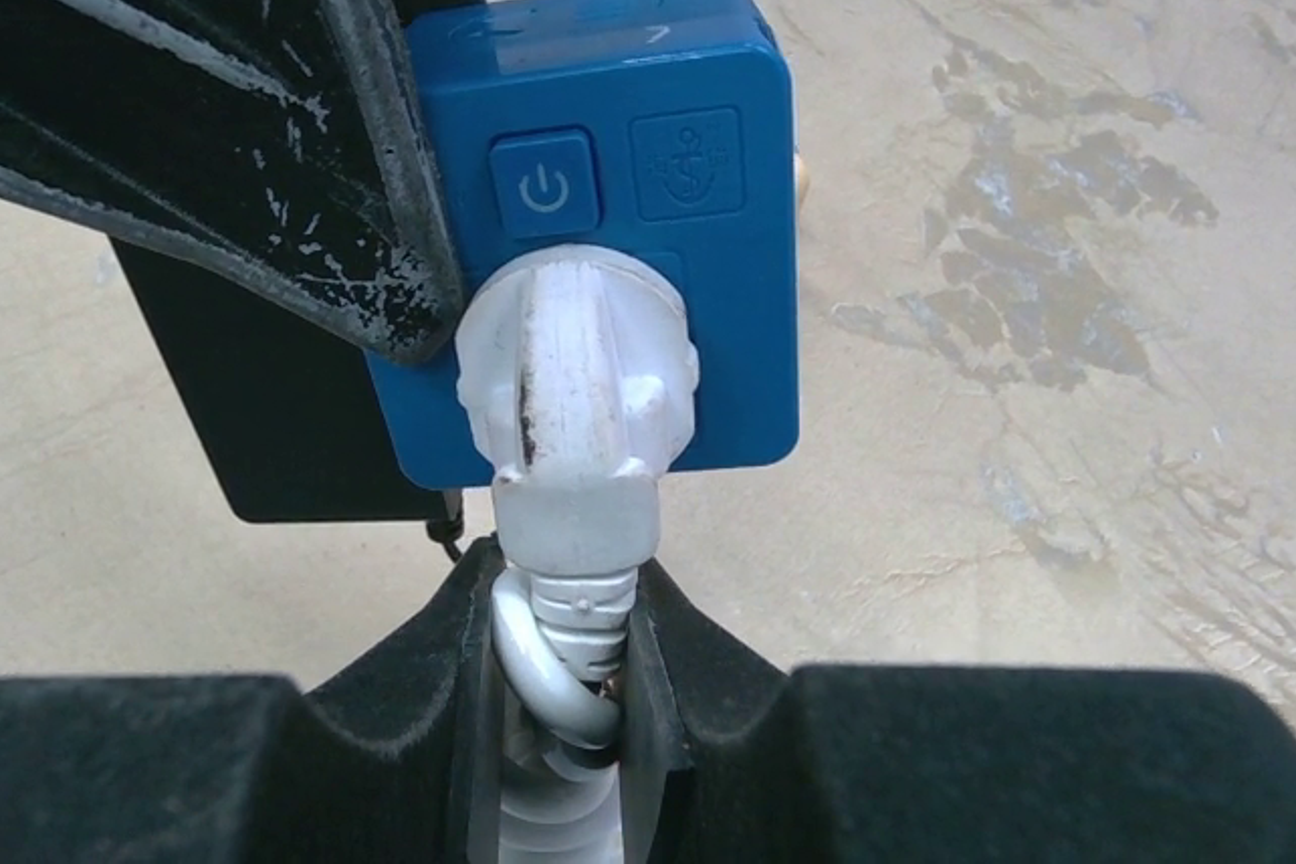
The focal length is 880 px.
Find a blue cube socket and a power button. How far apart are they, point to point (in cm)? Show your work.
Blue cube socket: at (608, 105), depth ≈ 10.0 cm
Power button: at (542, 162), depth ≈ 10.2 cm
Gap in the image plane ≈ 1.0 cm
Depth gap = 10.2 − 10.0 = 0.2 cm
Straight-line distance = √(gap in the image plane² + depth gap²) = √(1.0² + 0.2²) = 1.0 cm
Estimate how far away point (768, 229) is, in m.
0.107
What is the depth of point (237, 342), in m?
0.141
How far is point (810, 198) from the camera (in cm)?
34.5
